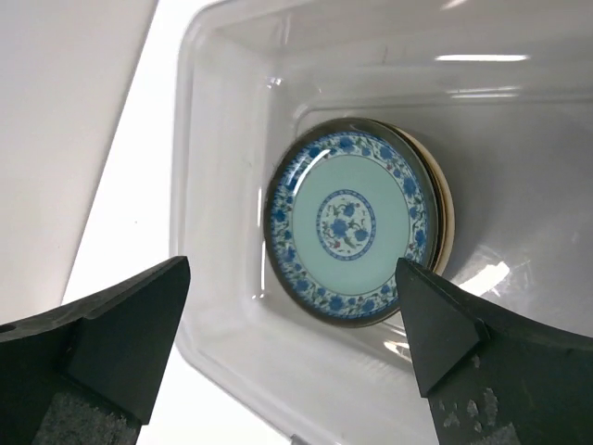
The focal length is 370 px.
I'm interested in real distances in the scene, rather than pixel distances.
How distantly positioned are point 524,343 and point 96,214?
735 millimetres

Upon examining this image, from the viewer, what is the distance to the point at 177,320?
0.453 ft

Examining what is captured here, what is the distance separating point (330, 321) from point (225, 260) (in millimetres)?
152

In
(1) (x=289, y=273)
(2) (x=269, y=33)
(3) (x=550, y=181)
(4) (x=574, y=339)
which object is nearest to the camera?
(4) (x=574, y=339)

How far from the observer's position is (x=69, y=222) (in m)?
0.676

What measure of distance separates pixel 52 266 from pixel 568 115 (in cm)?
85.6

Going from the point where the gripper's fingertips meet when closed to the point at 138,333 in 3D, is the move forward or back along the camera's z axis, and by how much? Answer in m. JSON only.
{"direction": "back", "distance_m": 0.043}

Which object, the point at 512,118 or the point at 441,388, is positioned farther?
the point at 512,118

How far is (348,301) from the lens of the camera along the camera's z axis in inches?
10.68

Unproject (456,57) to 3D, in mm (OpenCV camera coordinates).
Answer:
(106, -114, 252)

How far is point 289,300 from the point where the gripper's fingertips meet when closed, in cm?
22.6

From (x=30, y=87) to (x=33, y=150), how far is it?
0.341ft

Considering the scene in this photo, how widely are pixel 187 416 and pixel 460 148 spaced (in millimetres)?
490

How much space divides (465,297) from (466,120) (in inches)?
7.44

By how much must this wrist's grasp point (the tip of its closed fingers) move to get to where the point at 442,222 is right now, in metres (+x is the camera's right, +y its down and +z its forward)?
(0.092, -0.018, 0.077)

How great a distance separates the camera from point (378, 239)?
25.6 cm

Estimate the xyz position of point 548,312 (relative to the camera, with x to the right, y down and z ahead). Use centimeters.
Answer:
(15.3, 5.9, 22.7)

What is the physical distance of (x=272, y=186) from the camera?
1.023ft

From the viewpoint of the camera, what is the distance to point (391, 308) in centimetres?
24.5

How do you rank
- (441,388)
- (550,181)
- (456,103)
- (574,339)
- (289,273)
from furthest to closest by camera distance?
1. (289,273)
2. (456,103)
3. (550,181)
4. (441,388)
5. (574,339)

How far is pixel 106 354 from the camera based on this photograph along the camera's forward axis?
8.9 cm

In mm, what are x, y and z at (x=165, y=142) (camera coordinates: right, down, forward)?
(-194, -108, 504)

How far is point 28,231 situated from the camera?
63.7 cm

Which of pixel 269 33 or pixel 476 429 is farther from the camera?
pixel 269 33

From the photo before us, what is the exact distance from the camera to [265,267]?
386 millimetres

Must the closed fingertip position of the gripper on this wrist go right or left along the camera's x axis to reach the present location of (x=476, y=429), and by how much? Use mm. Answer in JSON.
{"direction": "right", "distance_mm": 44}

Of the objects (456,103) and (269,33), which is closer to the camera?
(456,103)
